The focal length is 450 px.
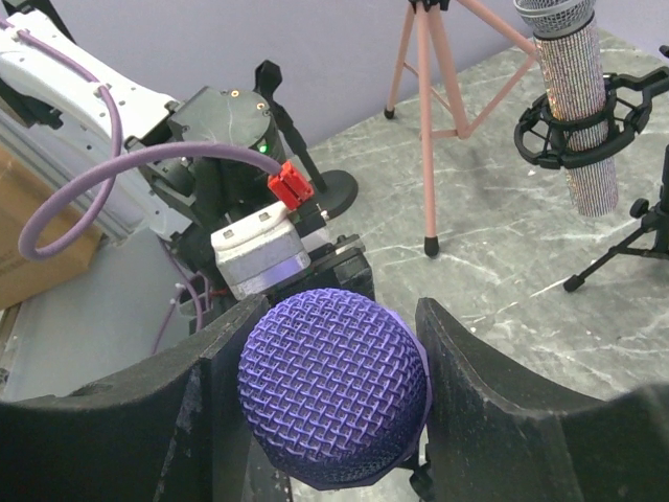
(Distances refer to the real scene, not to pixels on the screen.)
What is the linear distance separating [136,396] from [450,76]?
2.062 ft

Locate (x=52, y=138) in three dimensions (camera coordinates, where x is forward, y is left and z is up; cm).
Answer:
(80.7, 48.6, 19.5)

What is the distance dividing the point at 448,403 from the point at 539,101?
1.169 feet

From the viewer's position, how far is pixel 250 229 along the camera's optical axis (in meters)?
0.23

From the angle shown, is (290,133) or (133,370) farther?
(290,133)

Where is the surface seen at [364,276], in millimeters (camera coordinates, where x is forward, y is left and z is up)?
(274, -18, -15)

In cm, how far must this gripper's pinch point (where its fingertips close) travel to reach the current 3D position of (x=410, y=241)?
50.8

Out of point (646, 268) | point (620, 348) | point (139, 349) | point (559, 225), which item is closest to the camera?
point (620, 348)

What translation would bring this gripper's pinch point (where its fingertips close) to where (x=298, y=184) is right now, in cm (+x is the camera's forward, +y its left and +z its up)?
(7.7, 2.0, 5.1)

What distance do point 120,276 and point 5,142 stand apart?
0.29 m

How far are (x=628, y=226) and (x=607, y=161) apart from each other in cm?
22.2

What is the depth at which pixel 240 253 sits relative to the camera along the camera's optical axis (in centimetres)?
22.4

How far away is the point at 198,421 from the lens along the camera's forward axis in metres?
0.09

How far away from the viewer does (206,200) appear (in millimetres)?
332

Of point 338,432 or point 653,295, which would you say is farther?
point 653,295

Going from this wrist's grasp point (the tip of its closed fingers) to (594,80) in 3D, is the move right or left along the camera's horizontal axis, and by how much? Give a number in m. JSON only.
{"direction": "right", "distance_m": 0.179}

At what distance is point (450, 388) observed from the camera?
0.09 meters

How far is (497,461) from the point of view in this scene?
0.06m

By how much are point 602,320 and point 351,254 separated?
34.1 cm

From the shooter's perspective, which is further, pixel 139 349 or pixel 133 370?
pixel 139 349

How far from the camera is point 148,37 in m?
0.75

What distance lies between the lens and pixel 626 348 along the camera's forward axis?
439 millimetres

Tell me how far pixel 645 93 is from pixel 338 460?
36.3 cm

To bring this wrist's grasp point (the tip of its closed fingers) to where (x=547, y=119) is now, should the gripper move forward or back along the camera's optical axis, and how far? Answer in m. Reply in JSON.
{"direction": "forward", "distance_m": 0.194}

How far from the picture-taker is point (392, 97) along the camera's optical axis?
793 millimetres

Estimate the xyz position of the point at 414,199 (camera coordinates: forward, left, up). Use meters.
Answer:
(0.694, -0.124, 0.080)

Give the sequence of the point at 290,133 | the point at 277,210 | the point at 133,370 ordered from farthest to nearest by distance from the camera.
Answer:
the point at 290,133
the point at 277,210
the point at 133,370
